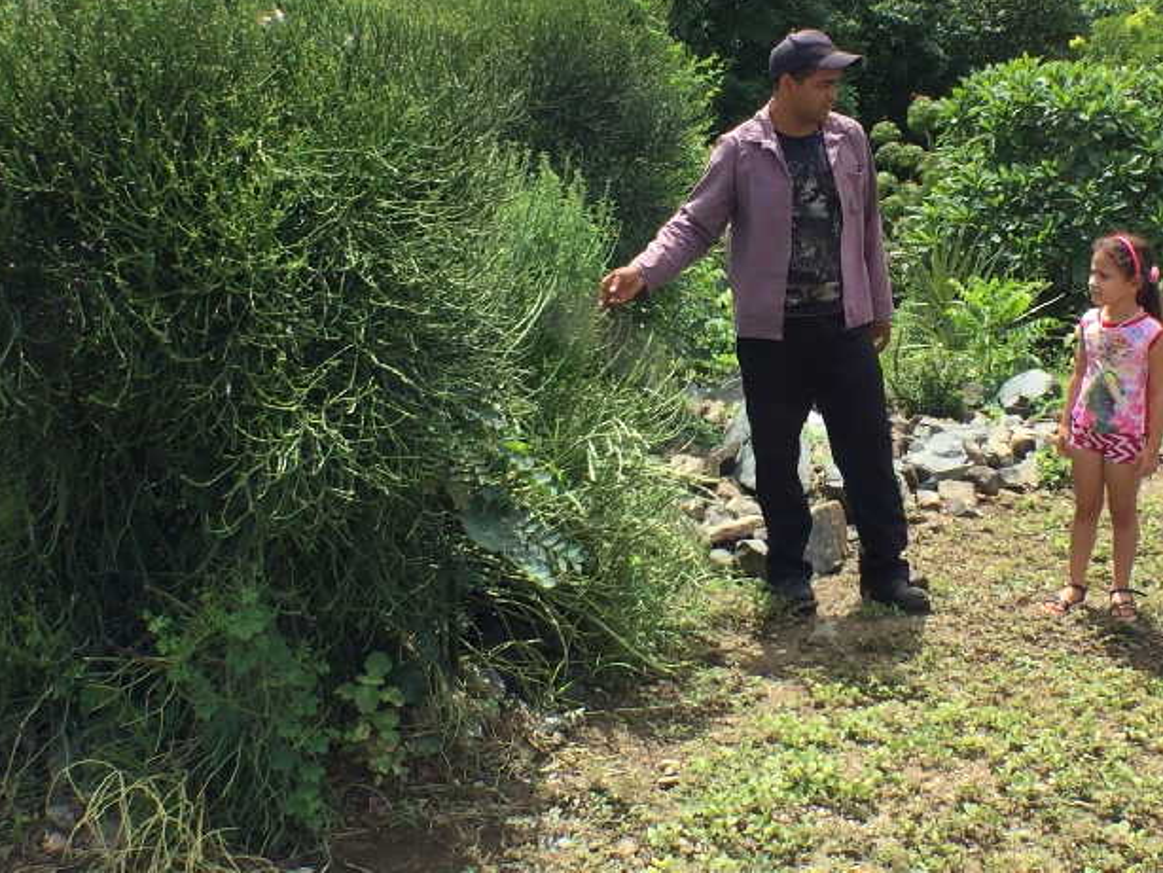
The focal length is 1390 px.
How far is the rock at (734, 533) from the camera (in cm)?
505.9
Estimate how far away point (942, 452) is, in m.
6.047
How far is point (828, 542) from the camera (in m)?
5.059
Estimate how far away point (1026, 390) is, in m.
7.109
